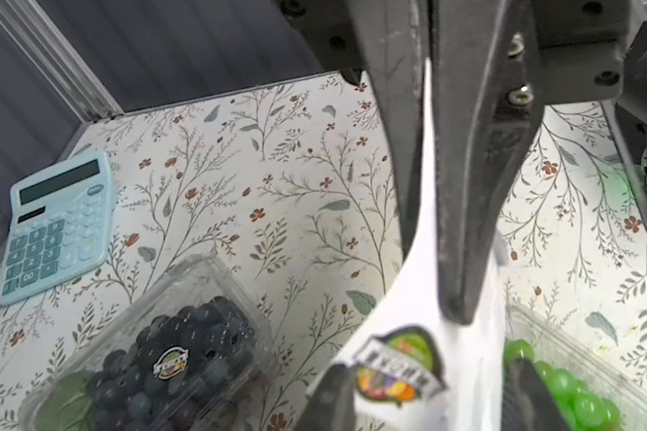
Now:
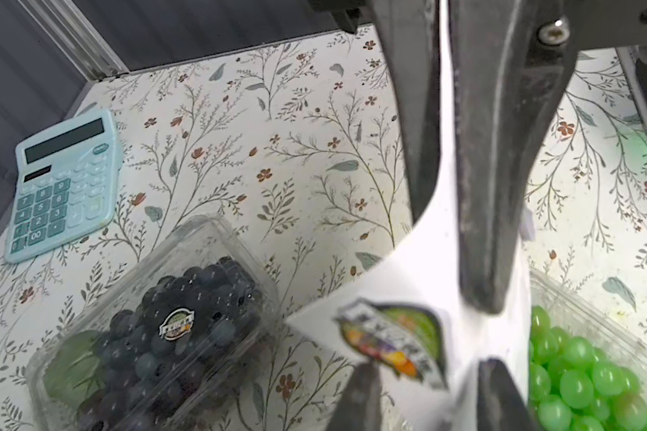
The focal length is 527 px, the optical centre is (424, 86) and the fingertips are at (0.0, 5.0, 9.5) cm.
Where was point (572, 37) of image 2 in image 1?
[536, 98]
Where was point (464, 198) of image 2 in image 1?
[442, 235]
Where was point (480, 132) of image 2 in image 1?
[454, 184]
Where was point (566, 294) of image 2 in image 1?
[551, 329]
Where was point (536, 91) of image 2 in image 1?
[506, 143]
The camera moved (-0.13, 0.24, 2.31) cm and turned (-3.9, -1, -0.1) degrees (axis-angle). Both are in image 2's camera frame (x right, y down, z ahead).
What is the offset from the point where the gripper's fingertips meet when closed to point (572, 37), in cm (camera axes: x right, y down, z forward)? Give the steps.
Match in image 1: (536, 98)
Lens distortion: small
Without the rotation = (536, 98) rotated by (3.9, 1, 0.1) degrees = (546, 62)
Parallax in x = 546 - 572 = -26 px
Pixels from centre = 546 - 424 = 122 px
Depth = (focal length * move right - pixels from centre * move ahead) / parallax = (527 * (-0.13) - 122 * 2.31) / (-26) = (-68.51 - 281.82) / (-26) = -350.33 / (-26) = 13.5 cm
Right of the camera = (x - centre x) * depth / focal length = (572 - 424) * 13.5 / 527 = 3.8 cm
Down from the camera = (y - centre y) * depth / focal length = (37 - 86) * 13.5 / 527 = -1.3 cm
Offset = (right, down, depth) - fingertips = (3.8, -1.3, 13.5) - (0.0, 5.0, 9.5) = (3.8, -6.3, 4.0) cm
Between the fingers? no
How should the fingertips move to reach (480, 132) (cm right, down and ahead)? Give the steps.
Match in image 1: (454, 184)
Lens distortion: small
Without the rotation = (454, 184) rotated by (3.9, 1, 0.1) degrees = (463, 147)
Parallax in x = 463 - 480 = -17 px
Pixels from centre = 463 - 424 = 39 px
Depth = (focal length * move right - pixels from centre * move ahead) / parallax = (527 * (-0.13) - 39 * 2.31) / (-17) = (-68.51 - 90.09) / (-17) = -158.6 / (-17) = 9.3 cm
Right of the camera = (x - centre x) * depth / focal length = (480 - 424) * 9.3 / 527 = 1.0 cm
Down from the camera = (y - centre y) * depth / focal length = (132 - 86) * 9.3 / 527 = 0.8 cm
Offset = (right, down, depth) - fingertips = (1.0, 0.8, 9.3) - (0.0, 5.0, 9.5) = (1.0, -4.2, -0.2) cm
Between the fingers? no
